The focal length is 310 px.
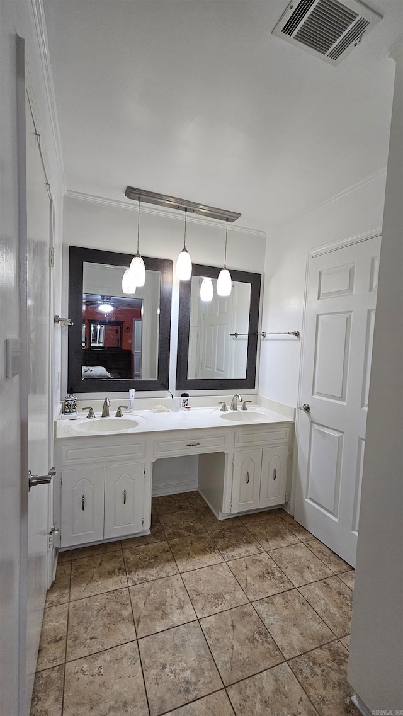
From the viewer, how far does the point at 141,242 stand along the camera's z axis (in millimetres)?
2467

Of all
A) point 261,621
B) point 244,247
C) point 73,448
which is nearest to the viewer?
point 261,621

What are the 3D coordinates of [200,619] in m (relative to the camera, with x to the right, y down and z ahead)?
(0.00, 1.29, 1.51)

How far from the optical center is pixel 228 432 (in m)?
2.24

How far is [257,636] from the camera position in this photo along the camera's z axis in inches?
56.6

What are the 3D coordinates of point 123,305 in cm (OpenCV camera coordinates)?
(-62, -42, 244)

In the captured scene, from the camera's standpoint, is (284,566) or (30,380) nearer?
(30,380)

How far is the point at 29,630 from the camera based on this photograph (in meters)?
1.04

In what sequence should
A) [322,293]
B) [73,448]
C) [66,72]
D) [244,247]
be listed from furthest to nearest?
1. [244,247]
2. [322,293]
3. [73,448]
4. [66,72]

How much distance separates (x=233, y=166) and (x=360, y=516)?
192 centimetres

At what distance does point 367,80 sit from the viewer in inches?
48.1

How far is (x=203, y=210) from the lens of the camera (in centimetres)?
237

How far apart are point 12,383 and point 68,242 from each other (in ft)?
6.03

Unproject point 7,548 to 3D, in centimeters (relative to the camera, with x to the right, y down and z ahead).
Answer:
(-45, 44, 71)

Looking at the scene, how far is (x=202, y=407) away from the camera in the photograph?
2.71 m

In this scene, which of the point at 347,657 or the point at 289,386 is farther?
the point at 289,386

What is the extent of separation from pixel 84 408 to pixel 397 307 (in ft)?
6.88

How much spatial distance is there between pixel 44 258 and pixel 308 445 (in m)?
2.07

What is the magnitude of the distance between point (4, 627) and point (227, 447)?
5.51ft

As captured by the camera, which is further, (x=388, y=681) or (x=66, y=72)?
(x=66, y=72)

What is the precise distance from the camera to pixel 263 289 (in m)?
2.90

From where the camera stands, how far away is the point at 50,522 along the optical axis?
159 centimetres

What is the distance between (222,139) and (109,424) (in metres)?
1.92
